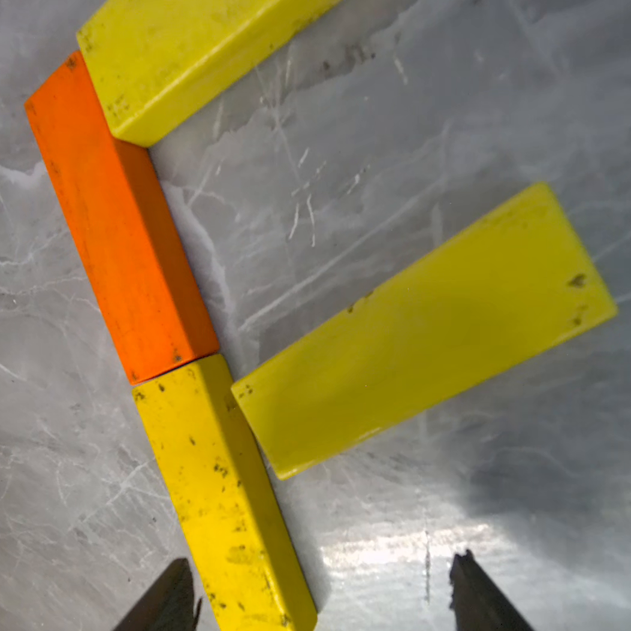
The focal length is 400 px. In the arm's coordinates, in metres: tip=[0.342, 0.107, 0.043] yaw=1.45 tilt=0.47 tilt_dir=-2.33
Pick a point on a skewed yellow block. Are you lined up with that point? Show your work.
Skewed yellow block: pixel (422, 331)
Going straight down, the gripper lands at: (365, 509)
Offset right in the image ~ 0.017 m
Offset up in the image ~ 0.054 m
Image right, in the arm's axes = (cos(yaw), sin(yaw)) = (cos(1.45), sin(1.45)) = (0.121, 0.993)
Image up, in the arm's axes = (-sin(yaw), cos(yaw)) = (-0.993, 0.121)
Move = offset right * image right + offset up * image up = 0.017 * (0.121, 0.993) + 0.054 * (-0.993, 0.121) = (-0.052, 0.023) m
Target = tip + move = (0.342, 0.107) + (-0.052, 0.023) = (0.290, 0.130) m
Distance to move = sqrt((-0.052)**2 + 0.023**2) = 0.057 m
Lined up (within 0.02 m)? 0.057 >= 0.02, so no
